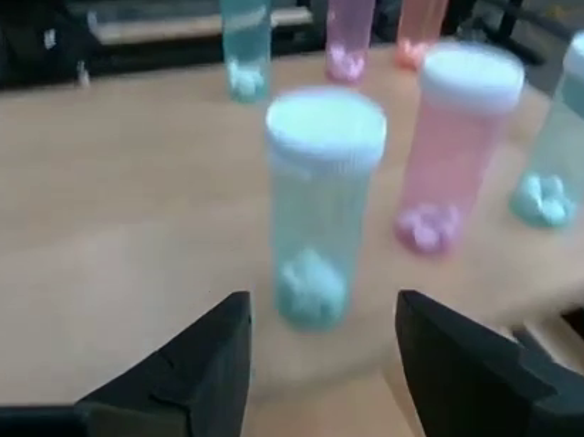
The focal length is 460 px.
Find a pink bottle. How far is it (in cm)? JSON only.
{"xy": [472, 75], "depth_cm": 12.0}
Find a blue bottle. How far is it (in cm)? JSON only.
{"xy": [236, 2], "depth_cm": 20.4}
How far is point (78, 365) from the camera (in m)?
0.123
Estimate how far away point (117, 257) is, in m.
0.153
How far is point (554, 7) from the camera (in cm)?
323.2
